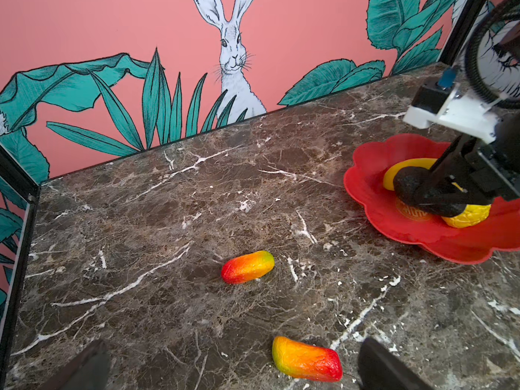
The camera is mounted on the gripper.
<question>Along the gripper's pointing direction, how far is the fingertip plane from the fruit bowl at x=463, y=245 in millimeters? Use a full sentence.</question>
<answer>Along the gripper's pointing direction, the fruit bowl at x=463, y=245 lies ahead of the fingertips by 243 mm.</answer>
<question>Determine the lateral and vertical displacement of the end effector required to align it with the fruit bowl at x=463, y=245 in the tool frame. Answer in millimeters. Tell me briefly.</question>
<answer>You'd move 341 mm to the right and 126 mm down.</answer>
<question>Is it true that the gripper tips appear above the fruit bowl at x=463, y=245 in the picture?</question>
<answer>No.</answer>
